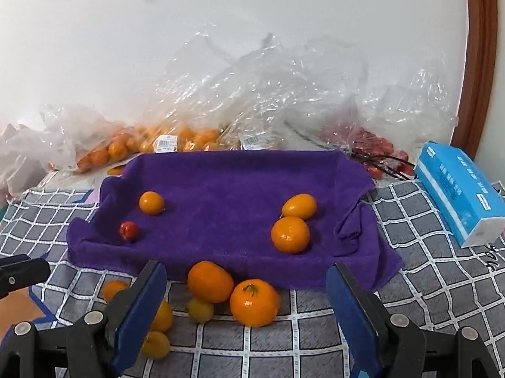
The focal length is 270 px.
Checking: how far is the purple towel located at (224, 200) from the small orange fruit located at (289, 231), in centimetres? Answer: 12.3 cm
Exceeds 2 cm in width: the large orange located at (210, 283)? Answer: yes
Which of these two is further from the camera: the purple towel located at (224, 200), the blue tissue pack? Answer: the purple towel
